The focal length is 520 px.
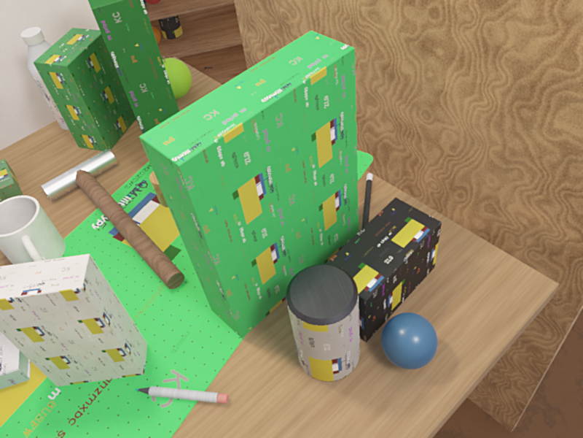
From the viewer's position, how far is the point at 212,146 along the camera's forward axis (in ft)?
1.33

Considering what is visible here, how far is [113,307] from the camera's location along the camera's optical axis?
0.51m

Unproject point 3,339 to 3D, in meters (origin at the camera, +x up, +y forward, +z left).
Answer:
(-0.136, 0.590, 0.326)

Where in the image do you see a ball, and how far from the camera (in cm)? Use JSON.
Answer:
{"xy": [409, 341], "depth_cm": 50.7}

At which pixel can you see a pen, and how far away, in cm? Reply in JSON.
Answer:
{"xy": [185, 394], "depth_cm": 54.0}

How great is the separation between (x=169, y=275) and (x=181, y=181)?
0.25m

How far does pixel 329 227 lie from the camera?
0.60m

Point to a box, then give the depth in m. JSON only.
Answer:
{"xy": [87, 89], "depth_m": 0.767}

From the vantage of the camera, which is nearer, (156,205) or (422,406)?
(422,406)

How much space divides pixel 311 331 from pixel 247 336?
143mm

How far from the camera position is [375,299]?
1.721 ft

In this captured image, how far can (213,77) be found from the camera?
2.37m

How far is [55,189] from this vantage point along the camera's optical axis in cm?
76.1

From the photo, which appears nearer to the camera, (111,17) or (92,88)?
(111,17)

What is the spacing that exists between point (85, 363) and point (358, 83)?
63.5 centimetres

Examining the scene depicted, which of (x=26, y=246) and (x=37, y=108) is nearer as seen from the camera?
(x=26, y=246)

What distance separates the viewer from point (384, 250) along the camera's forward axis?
0.54 m

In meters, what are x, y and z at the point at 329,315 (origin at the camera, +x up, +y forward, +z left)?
(-0.084, 0.456, -0.033)

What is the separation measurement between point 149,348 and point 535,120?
567mm

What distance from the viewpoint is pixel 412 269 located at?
564 mm
